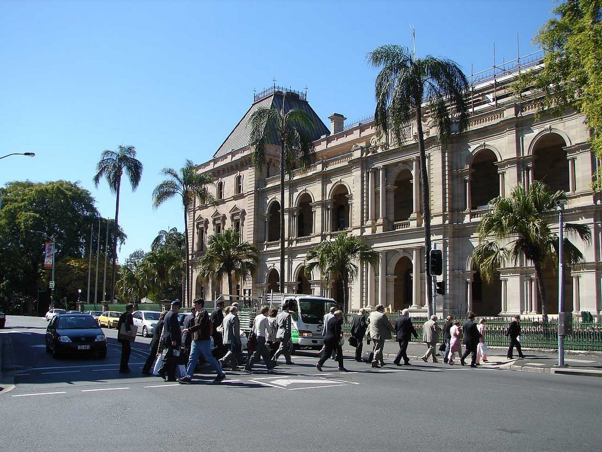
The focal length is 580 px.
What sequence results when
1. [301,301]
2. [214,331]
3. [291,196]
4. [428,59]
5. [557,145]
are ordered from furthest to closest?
[291,196], [557,145], [428,59], [301,301], [214,331]

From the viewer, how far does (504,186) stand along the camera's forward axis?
111 ft

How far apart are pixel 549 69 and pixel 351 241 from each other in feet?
54.2

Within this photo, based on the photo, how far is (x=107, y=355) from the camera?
20547 mm

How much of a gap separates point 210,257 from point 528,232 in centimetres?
2952

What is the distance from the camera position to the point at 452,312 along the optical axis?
35.1 m

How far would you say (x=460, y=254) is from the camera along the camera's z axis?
3606 centimetres

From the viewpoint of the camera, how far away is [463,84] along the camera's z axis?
28.7 meters

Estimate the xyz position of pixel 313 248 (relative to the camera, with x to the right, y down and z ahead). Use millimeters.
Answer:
(1011, 1764, 46500)

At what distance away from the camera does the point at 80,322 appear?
20359 mm

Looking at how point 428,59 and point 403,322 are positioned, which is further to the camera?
point 428,59

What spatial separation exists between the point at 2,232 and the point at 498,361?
65842mm

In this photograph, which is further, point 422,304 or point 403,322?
point 422,304

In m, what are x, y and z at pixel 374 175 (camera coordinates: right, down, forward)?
(5.33, -3.67, 42.00)

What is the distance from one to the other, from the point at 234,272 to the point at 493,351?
106 feet

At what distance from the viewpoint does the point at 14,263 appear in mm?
72438

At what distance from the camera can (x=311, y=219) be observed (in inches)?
2085

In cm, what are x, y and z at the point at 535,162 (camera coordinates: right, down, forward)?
(1495, -407, 3709)

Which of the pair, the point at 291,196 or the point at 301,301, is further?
the point at 291,196

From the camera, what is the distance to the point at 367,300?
133ft

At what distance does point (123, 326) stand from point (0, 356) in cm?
689

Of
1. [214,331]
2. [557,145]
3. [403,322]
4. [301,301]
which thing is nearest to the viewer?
[214,331]

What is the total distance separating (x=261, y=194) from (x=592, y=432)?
153 ft
